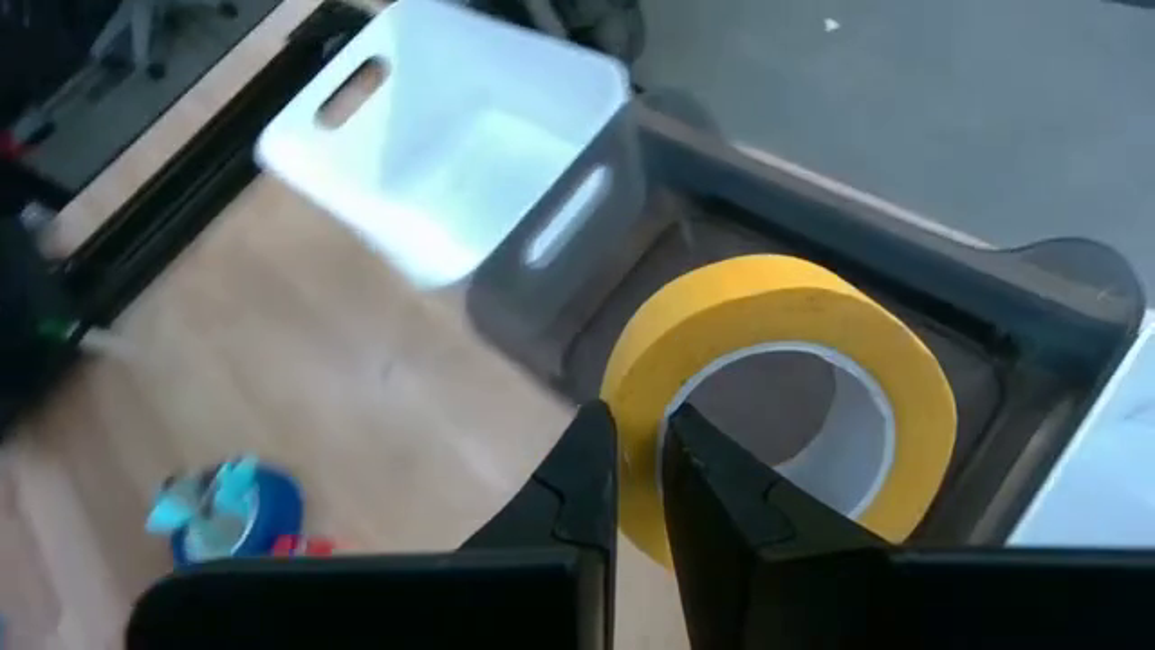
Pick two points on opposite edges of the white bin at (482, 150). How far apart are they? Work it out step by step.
Physical size ≈ 13.4 cm
Edge pixels: (386, 257), (554, 39)
Size in pixels = √((554 − 386)² + (257 − 39)²) = 275 px
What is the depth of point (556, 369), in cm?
29.7
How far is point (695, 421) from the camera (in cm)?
9.4
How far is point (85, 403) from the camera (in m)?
0.40
